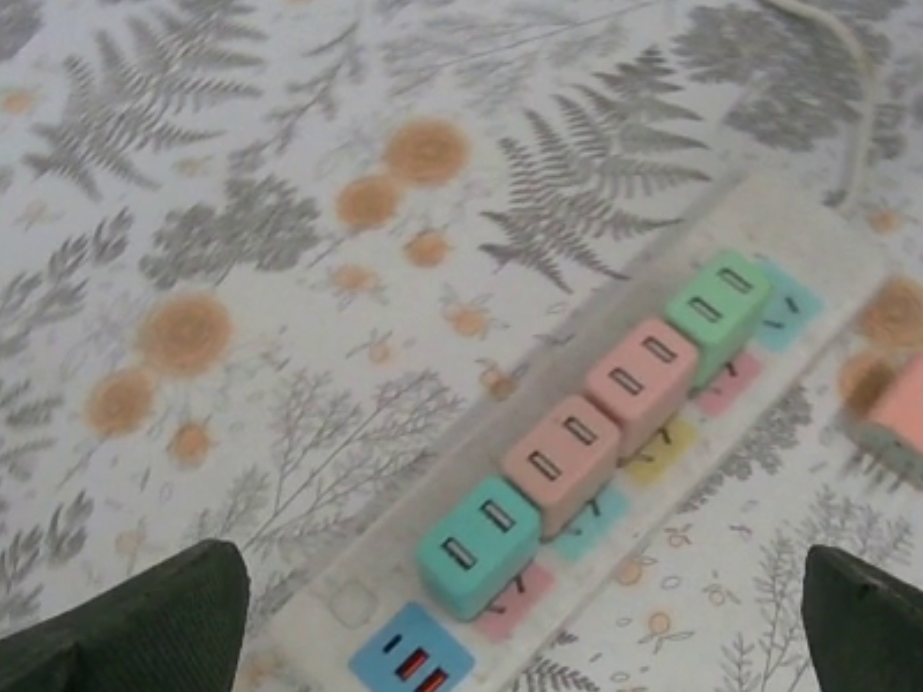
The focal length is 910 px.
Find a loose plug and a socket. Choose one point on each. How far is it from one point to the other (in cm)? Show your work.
Loose plug: at (919, 418), depth ≈ 37.1 cm
Socket: at (804, 243), depth ≈ 39.6 cm
Difference across the image ≈ 8.7 cm
Depth difference = 39.6 − 37.1 = 2.5 cm
Straight-line distance = √(difference across the image² + depth difference²) = √(8.7² + 2.5²) = 9.1 cm
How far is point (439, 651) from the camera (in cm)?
32.9
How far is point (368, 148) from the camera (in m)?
0.448
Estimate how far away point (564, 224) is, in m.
0.434
